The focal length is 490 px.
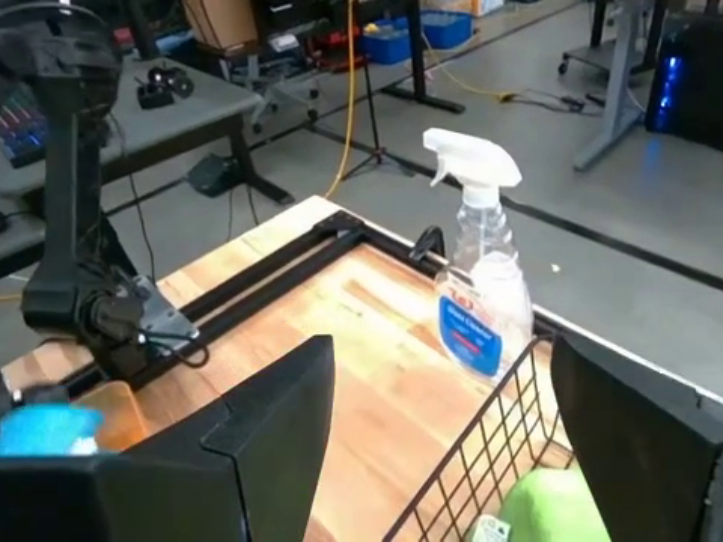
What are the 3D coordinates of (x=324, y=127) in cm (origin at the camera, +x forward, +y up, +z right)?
(335.8, 97.9, -24.3)

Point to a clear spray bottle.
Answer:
(482, 294)

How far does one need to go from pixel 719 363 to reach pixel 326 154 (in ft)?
7.600

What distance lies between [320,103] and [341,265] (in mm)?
3150

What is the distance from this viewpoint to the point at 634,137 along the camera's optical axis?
8.820 ft

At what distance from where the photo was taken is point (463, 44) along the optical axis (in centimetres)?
437.9

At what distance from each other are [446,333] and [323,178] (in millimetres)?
2346

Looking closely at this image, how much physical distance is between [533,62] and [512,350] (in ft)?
12.895

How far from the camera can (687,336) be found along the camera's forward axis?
1.591 meters

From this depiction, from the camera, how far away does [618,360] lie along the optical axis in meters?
0.087

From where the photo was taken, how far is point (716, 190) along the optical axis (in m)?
2.193

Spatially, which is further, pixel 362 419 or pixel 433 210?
pixel 433 210

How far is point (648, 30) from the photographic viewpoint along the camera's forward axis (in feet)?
10.139

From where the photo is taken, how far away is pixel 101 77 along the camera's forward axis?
528mm

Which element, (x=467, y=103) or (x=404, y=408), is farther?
(x=467, y=103)

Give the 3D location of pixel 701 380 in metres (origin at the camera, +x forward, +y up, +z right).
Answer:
(1.453, -0.347, 1.077)

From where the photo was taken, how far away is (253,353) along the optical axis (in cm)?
64.2

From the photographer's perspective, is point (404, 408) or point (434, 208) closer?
point (404, 408)
